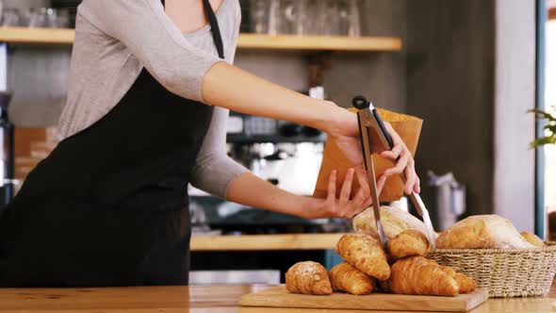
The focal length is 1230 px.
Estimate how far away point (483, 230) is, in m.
2.117
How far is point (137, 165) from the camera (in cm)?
246.0
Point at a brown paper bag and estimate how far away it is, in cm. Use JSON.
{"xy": [380, 162], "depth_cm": 225.6}
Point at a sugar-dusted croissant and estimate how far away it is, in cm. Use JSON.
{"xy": [421, 278], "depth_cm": 200.7}
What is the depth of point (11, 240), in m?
2.471
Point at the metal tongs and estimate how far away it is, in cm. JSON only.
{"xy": [384, 139], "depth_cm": 207.5}
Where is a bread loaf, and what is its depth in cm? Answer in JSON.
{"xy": [482, 234], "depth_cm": 211.4}
